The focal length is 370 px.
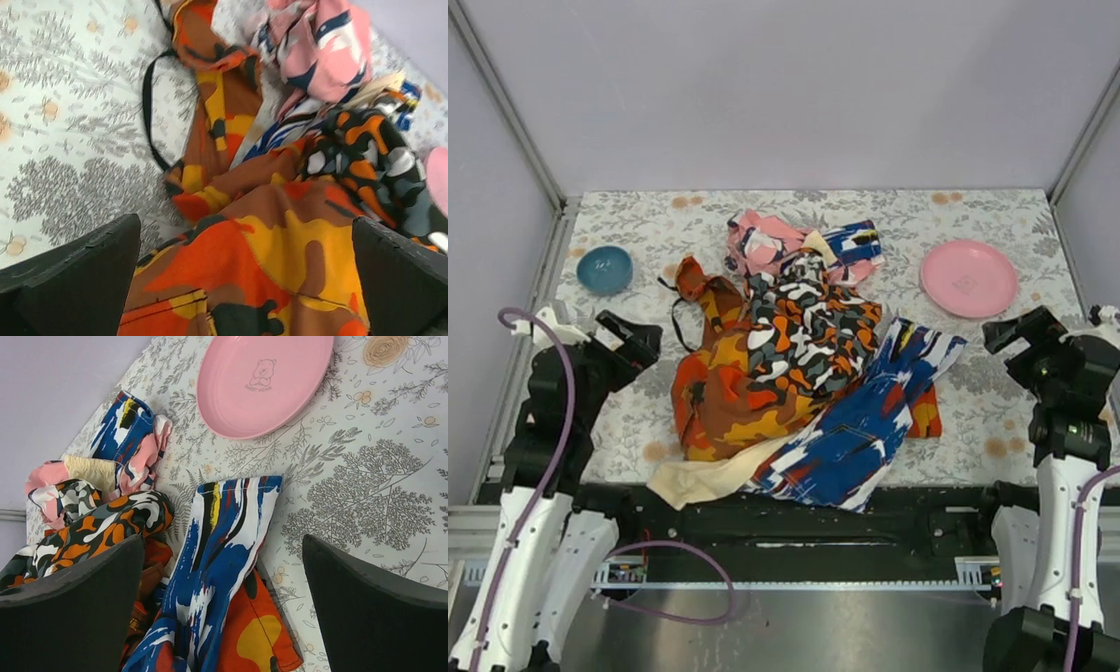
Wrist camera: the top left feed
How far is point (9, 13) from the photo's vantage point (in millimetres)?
325

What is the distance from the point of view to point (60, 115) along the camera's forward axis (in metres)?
0.328

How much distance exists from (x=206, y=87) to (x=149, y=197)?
0.452 ft

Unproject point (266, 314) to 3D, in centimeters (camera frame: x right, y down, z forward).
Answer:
(2.9, 10.0, 24.4)

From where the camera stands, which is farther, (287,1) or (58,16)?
(287,1)

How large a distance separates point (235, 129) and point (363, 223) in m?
0.305

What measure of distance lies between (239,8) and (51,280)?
0.475m

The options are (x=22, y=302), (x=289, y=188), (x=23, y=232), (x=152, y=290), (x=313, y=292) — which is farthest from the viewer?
(x=289, y=188)

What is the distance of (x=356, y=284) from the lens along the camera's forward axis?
0.850ft

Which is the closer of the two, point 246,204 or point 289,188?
point 246,204

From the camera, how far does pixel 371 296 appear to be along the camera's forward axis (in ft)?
0.393

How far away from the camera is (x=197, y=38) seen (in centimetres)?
41.3

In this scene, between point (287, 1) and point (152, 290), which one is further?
point (287, 1)

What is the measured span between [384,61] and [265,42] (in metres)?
0.373

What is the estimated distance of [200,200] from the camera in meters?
0.339

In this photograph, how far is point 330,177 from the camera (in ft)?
1.100

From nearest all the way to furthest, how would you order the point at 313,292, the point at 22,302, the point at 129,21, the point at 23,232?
the point at 22,302, the point at 313,292, the point at 23,232, the point at 129,21

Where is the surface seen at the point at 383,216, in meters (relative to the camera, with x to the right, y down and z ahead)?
(0.131, 0.040, 0.290)

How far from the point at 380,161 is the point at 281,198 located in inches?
3.58

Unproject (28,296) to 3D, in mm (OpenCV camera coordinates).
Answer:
(-41, 27, 78)

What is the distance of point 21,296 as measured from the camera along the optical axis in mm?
75

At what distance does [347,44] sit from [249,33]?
0.124 m

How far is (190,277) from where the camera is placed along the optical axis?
0.258 m
